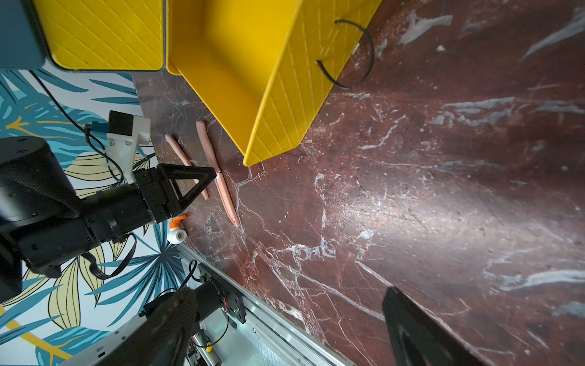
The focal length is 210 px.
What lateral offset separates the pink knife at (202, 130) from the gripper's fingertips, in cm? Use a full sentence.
The side offset from the fingertips to the pink knife at (202, 130) works out to 14.2 cm left.
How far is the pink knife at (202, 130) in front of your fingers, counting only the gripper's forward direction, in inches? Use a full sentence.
Only counting the approach direction, the pink knife at (202, 130) is forward of the fingertip plane by 10.6 in.
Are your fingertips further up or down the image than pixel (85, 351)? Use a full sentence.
In the image, the fingertips appear further up.
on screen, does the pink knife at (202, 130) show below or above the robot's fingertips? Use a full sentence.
The pink knife at (202, 130) appears above the robot's fingertips in the photo.
